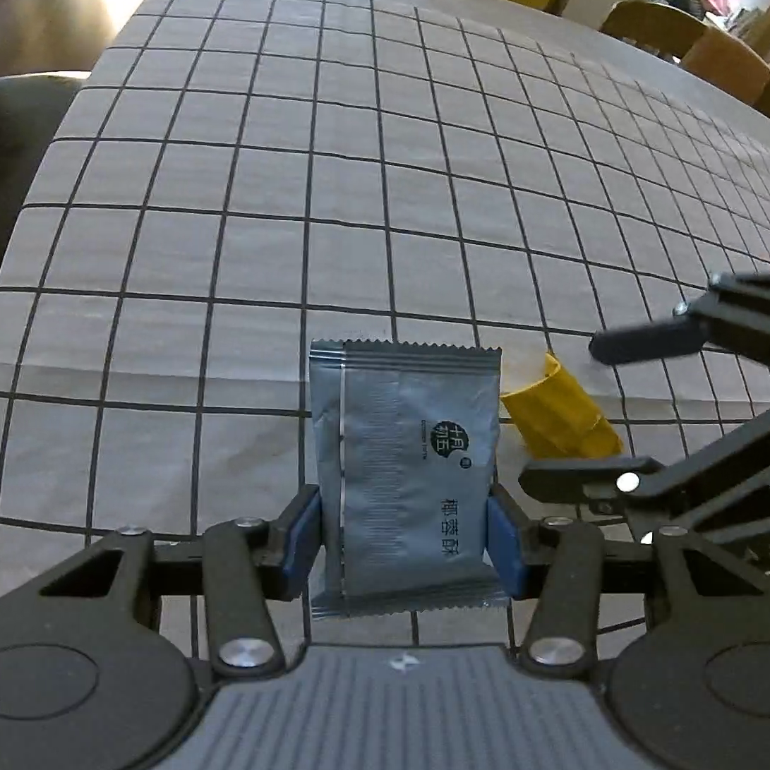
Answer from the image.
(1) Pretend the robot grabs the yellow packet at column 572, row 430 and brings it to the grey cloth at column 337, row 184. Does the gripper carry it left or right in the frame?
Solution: left
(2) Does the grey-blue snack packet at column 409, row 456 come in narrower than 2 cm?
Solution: no
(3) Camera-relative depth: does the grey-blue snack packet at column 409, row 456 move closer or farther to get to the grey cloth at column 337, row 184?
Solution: farther
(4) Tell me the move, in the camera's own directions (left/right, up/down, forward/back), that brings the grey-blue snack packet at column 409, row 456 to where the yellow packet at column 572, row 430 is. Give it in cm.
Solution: 6.6 cm to the right, 0.0 cm up and 5.9 cm forward
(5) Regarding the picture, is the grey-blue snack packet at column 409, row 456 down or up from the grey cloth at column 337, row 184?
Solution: down
